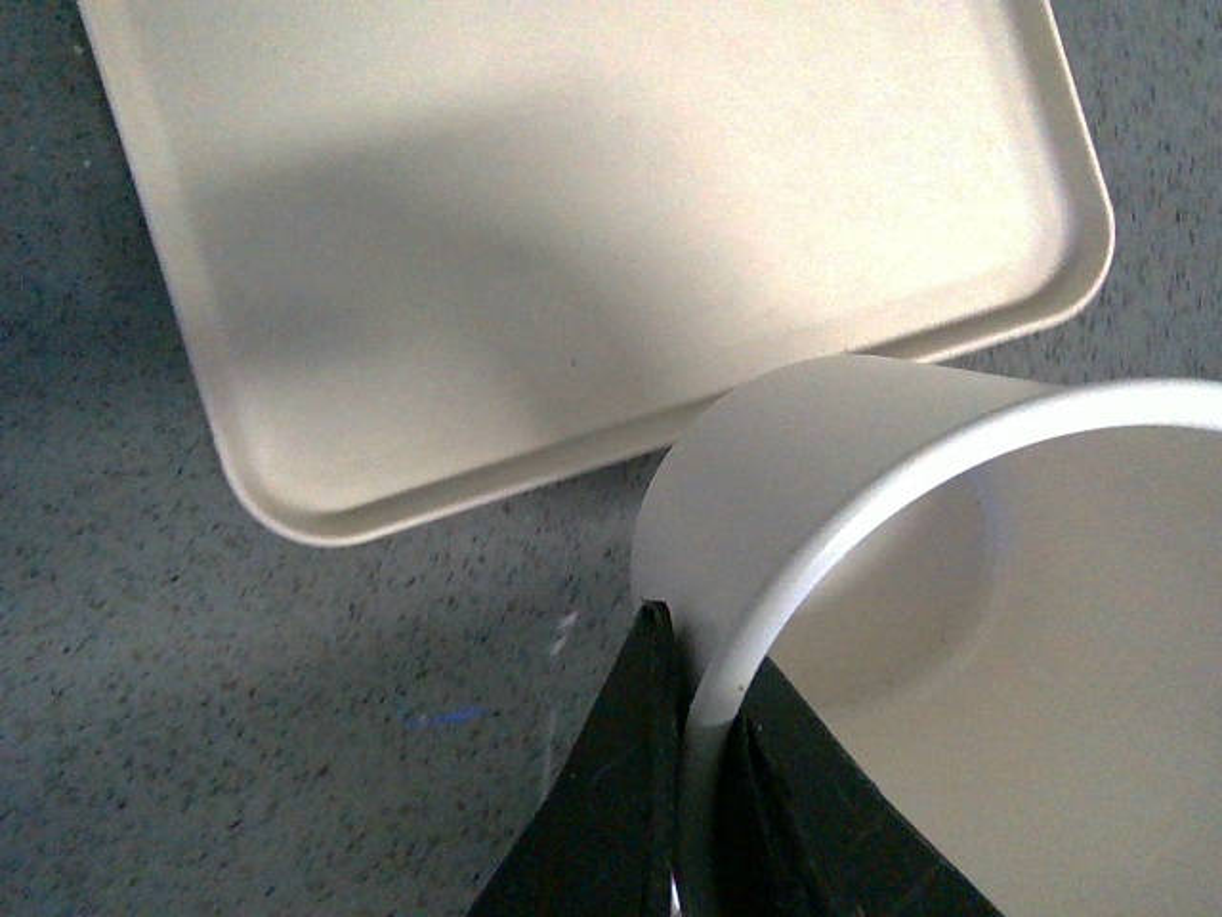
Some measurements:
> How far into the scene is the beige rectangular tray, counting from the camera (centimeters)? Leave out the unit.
23.5
